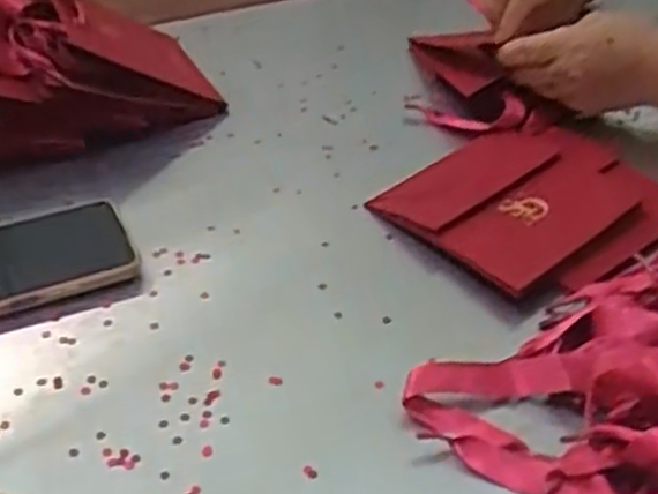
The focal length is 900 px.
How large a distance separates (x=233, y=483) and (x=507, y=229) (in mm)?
254

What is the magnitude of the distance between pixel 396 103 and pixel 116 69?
0.22 m

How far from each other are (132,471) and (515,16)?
46.1cm

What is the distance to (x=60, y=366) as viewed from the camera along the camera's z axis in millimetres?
513

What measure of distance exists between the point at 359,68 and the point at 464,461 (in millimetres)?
404

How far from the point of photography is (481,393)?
0.50 metres

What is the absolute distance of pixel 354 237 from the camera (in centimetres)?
61.2

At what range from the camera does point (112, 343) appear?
53.2 cm

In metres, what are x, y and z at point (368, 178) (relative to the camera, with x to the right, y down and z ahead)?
(0.030, -0.051, 0.665)

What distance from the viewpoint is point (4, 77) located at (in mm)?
636

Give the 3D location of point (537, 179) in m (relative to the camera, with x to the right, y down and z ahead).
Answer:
(0.149, -0.048, 0.636)

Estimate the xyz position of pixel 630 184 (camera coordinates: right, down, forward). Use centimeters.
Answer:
(21.9, -4.6, 64.1)

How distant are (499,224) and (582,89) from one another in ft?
0.51

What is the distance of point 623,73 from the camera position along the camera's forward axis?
66.8 centimetres

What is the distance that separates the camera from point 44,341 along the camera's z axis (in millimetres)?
533

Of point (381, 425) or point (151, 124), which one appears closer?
point (381, 425)

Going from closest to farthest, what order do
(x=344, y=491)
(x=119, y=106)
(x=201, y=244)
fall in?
(x=344, y=491), (x=201, y=244), (x=119, y=106)

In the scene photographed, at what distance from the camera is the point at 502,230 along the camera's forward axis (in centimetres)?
59.8

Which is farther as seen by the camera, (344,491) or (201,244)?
(201,244)

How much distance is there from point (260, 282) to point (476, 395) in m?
0.16

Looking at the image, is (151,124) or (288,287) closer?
(288,287)

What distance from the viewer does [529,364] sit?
510 mm

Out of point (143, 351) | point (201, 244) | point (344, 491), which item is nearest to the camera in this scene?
point (344, 491)
